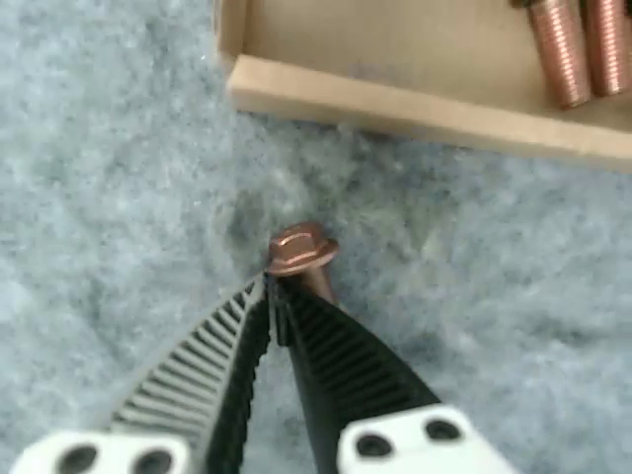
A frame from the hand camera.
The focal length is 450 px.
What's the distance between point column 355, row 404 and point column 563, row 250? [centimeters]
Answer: I'd say 9.6 cm.
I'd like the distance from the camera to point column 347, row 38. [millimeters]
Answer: I'd estimate 122 mm.
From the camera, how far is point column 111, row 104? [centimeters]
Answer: The depth is 11.8 cm.
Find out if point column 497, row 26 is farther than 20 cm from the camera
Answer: no
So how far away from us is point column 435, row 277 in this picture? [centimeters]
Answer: 13.8 cm, roughly.
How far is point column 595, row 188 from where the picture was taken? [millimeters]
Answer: Maybe 138 mm.
